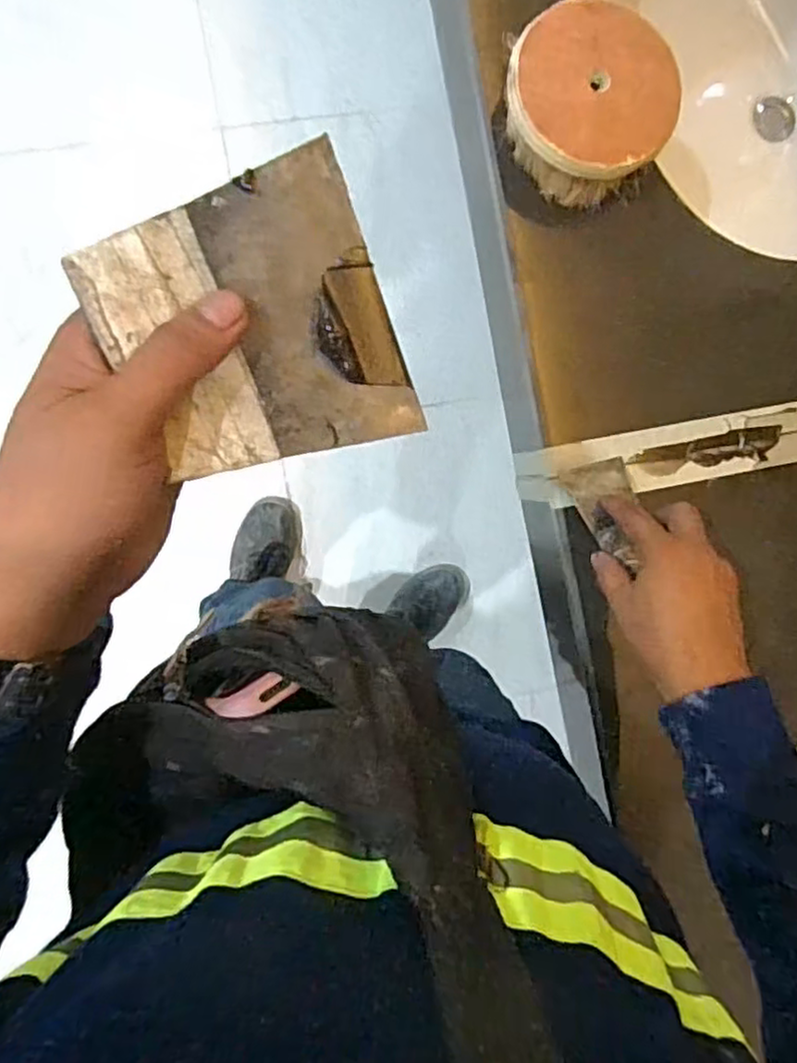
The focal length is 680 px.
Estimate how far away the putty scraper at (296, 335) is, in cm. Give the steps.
Opposite edges: (248, 169), (342, 448)
True span ≈ 10.7 cm
Span in pixels = √((342 - 248)² + (448 - 169)²) = 294 px
Distance = focal length · true span / span in pixels = 680 · 10.7 / 294 = 24.7 cm
